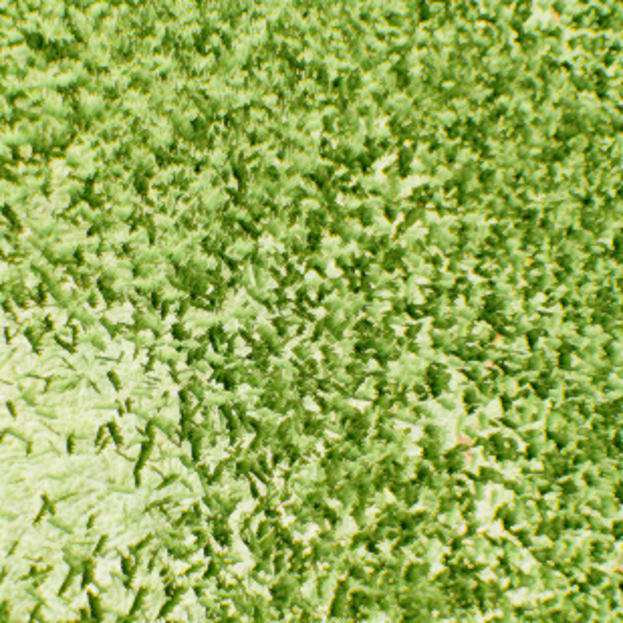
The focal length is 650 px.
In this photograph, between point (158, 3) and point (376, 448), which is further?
point (158, 3)

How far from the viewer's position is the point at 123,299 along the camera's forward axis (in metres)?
2.47

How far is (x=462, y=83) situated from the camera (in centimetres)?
439

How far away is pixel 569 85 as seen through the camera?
525 cm

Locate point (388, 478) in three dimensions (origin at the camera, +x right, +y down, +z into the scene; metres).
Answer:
(0.32, 0.75, 2.88)

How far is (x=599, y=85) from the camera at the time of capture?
218 inches

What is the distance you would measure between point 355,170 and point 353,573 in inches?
80.6

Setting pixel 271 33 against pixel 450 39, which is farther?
pixel 450 39

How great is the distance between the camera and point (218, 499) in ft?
7.85

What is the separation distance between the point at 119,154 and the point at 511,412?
2.33 meters

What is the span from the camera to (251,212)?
3018 mm

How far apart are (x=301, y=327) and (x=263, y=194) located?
0.66 metres

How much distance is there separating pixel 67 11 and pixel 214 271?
4.42 ft

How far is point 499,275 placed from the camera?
3.91 meters

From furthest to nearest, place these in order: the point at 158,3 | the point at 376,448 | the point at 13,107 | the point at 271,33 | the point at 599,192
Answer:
the point at 599,192, the point at 271,33, the point at 158,3, the point at 376,448, the point at 13,107

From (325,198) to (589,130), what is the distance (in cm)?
279

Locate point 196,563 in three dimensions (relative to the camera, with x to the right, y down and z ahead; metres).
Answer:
(-0.42, 0.92, 2.25)

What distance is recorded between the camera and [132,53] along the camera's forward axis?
297 cm

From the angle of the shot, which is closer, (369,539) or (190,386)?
(190,386)

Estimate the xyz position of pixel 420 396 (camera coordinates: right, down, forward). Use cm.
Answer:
(50, 42, 318)

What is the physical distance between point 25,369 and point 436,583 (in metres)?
1.90

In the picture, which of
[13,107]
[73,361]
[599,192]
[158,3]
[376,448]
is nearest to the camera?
[73,361]

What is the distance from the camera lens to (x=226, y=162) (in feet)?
9.97
